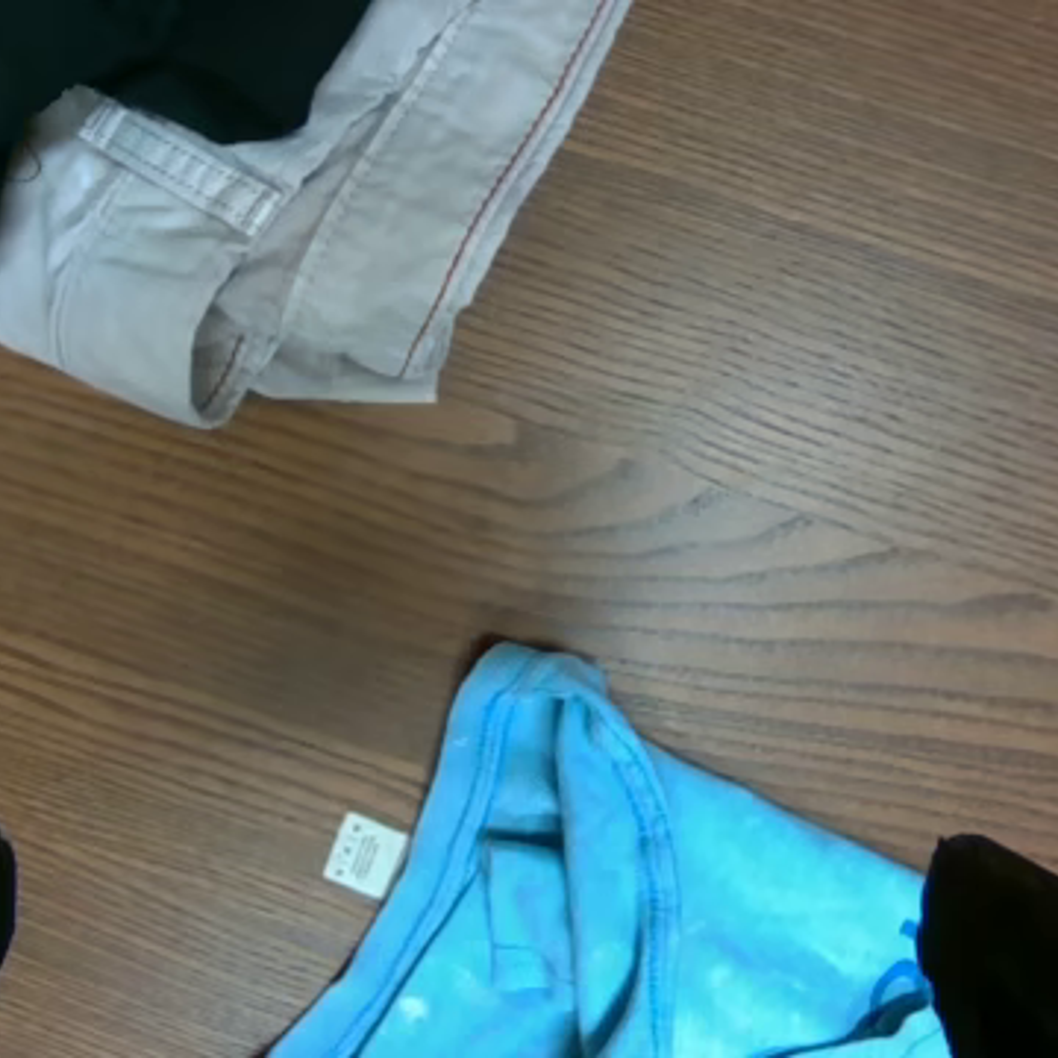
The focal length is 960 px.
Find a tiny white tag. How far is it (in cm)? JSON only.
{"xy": [368, 847], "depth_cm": 33.3}
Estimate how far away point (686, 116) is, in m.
0.31
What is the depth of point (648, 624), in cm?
32.2
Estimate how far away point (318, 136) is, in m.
0.22
